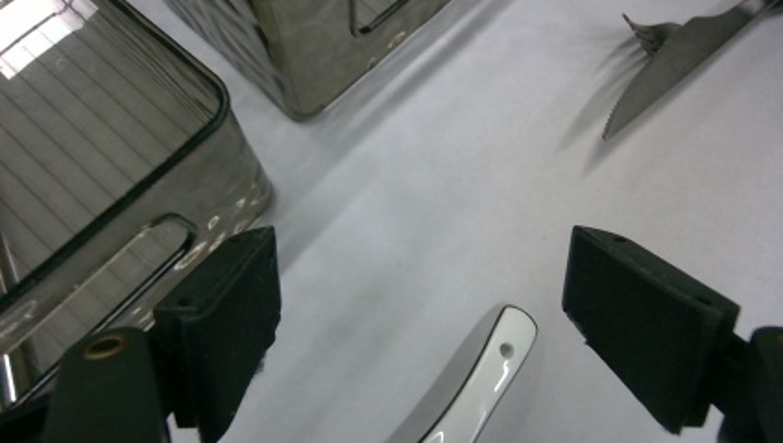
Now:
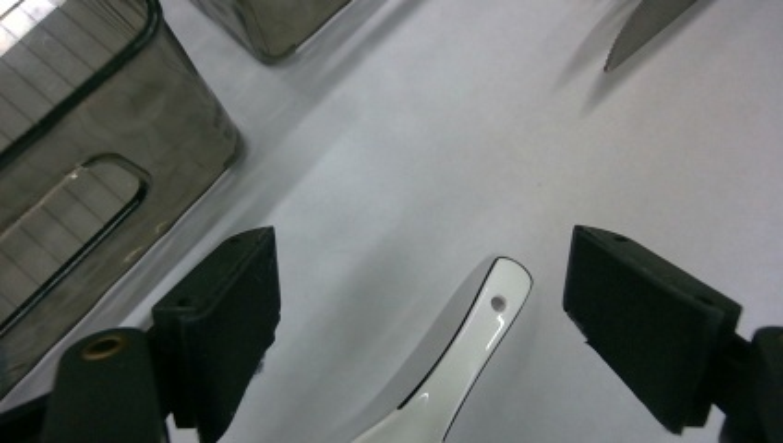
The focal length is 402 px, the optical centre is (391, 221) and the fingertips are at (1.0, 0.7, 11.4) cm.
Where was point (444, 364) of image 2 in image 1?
[457, 406]
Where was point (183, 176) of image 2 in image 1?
[223, 226]
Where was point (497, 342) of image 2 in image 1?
[506, 386]
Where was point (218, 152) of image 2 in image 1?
[254, 203]
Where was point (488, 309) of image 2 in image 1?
[497, 355]
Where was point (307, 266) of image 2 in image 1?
[330, 307]
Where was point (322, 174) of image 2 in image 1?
[344, 223]
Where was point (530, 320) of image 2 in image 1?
[536, 365]
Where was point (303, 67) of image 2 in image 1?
[330, 124]
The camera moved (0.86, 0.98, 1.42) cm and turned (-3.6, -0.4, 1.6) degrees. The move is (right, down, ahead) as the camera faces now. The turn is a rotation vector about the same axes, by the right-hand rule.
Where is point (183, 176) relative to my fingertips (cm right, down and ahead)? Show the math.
Match in image 1: (223, 226)
Lens distortion: small
Without the rotation = (223, 226) rotated by (3.6, 0.4, -1.6) degrees = (226, 205)
Shift in x = 226 - 183 = 43 px
Pixels from centre = 226 - 391 = -165 px
Depth = (focal length · move right - pixels from centre · move ahead) / shift = (402 · 0.86 - (-165) · 1.42) / 43 = (345.72 - (-234.3)) / 43 = 580.02 / 43 = 13.5 cm
Right of the camera = (x - centre x) · depth / focal length = (183 - 391) · 13.5 / 402 = -7.0 cm
Down from the camera = (y - centre y) · depth / focal length = (176 - 221) · 13.5 / 402 = -1.5 cm
Offset = (right, down, depth) - fingertips = (-7.0, -1.5, 13.5) - (1.0, 0.7, 11.4) = (-8.0, -2.2, 2.1) cm
Would closing now pinch that exact spot? no
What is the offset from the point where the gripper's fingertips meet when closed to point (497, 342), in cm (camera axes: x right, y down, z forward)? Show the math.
Match in image 1: (506, 386)
Lens distortion: small
Without the rotation = (506, 386) rotated by (3.6, 0.4, -1.6) degrees = (510, 354)
Shift in x = 510 - 497 = 13 px
Pixels from centre = 510 - 391 = 119 px
Depth = (focal length · move right - pixels from centre · move ahead) / shift = (402 · 0.86 - 119 · 1.42) / 13 = (345.72 - 168.98) / 13 = 176.74 / 13 = 13.6 cm
Right of the camera = (x - centre x) · depth / focal length = (497 - 391) · 13.6 / 402 = 3.6 cm
Down from the camera = (y - centre y) · depth / focal length = (342 - 221) · 13.6 / 402 = 4.1 cm
Offset = (right, down, depth) - fingertips = (3.6, 4.1, 13.6) - (1.0, 0.7, 11.4) = (2.6, 3.4, 2.2) cm
Would closing now pinch that exact spot? no
